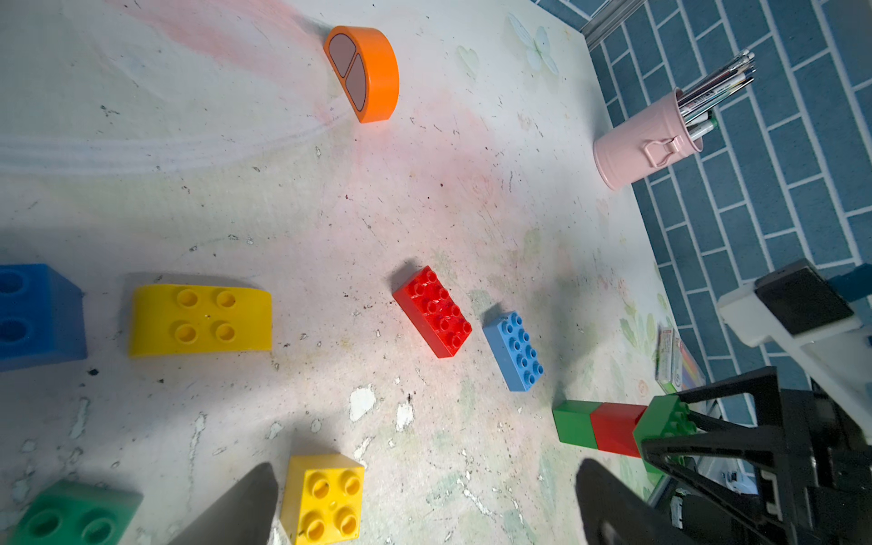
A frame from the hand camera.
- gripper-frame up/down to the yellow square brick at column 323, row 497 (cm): down 6.2
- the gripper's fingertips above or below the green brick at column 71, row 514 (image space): above
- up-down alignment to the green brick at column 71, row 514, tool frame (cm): down 3.6
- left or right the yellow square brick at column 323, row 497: left
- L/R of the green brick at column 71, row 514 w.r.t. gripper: left
